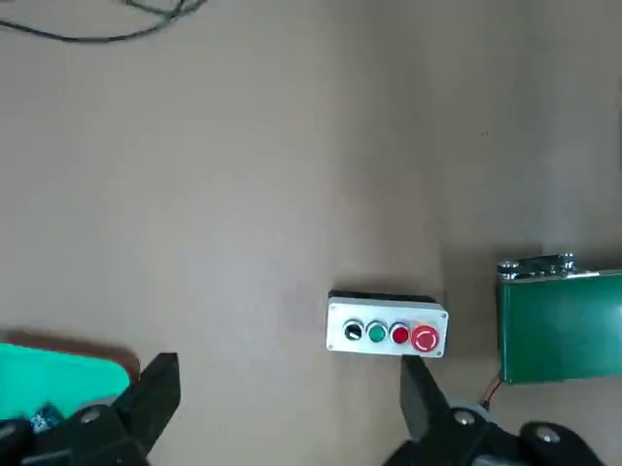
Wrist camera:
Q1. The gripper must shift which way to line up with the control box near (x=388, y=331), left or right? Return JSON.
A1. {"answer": "right"}

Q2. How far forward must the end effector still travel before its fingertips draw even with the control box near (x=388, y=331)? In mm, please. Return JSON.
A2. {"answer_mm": 366}

